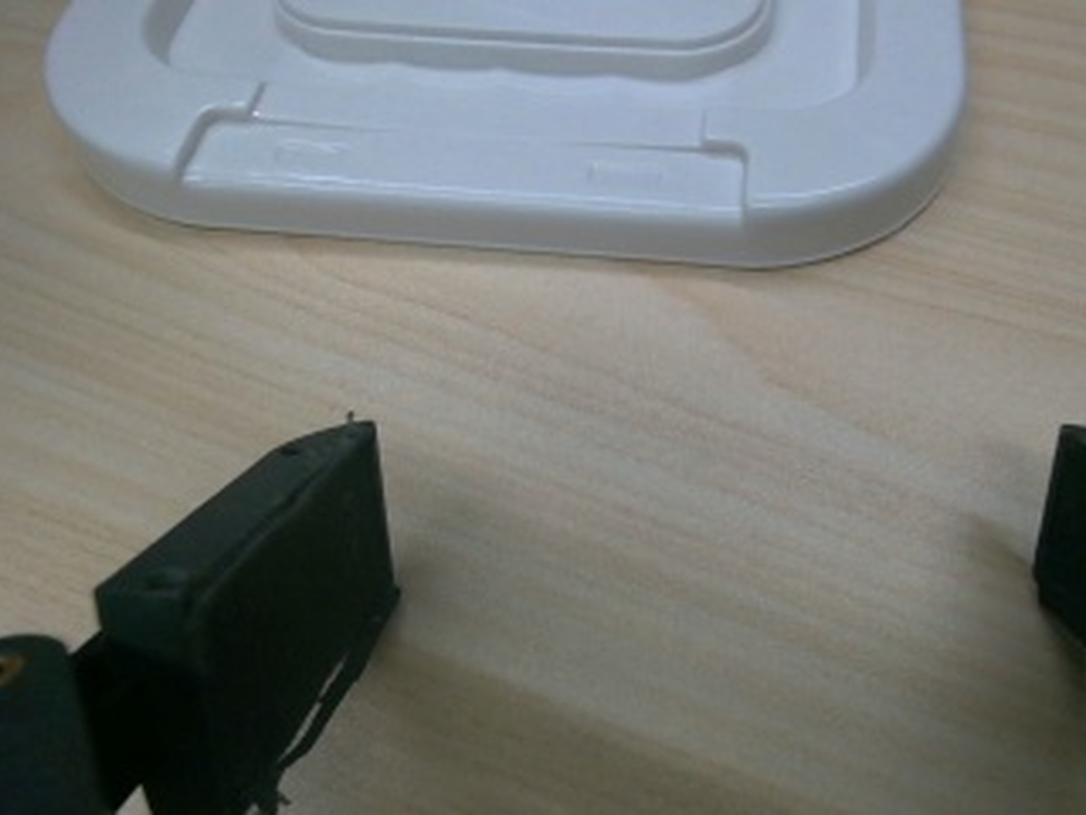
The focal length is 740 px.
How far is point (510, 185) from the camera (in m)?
0.12
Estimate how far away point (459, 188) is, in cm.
11.9
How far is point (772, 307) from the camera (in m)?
0.12
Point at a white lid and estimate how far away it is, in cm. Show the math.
Position in the image: (700, 130)
Endpoints: (72, 134), (955, 134)
Span in pixels = 955 - 72 = 883 px
Actual span ≈ 14.7 cm
Depth = focal length × actual span / span in pixels = 740 × 14.7 / 883 = 12.3 cm
